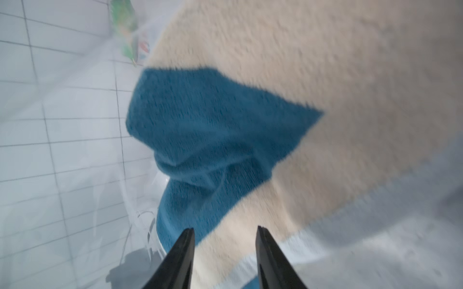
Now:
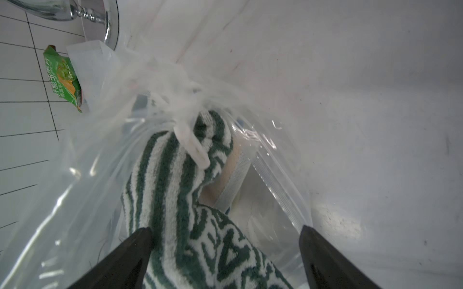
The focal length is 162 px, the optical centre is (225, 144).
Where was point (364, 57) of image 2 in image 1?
out of view
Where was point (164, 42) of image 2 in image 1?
out of view
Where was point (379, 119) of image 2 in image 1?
out of view
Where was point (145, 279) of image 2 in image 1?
moved
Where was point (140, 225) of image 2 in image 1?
moved
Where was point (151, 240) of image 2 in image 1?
moved
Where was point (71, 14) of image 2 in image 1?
out of view
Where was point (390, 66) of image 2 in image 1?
out of view
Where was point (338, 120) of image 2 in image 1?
out of view
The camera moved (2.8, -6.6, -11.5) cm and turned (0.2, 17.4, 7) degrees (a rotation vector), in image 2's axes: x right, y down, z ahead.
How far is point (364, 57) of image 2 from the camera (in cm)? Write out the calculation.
In image 1: out of view, so can't triangulate
Depth ≈ 15.2 cm
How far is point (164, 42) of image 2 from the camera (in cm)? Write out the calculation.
In image 1: out of view, so can't triangulate
Depth ≈ 30.1 cm
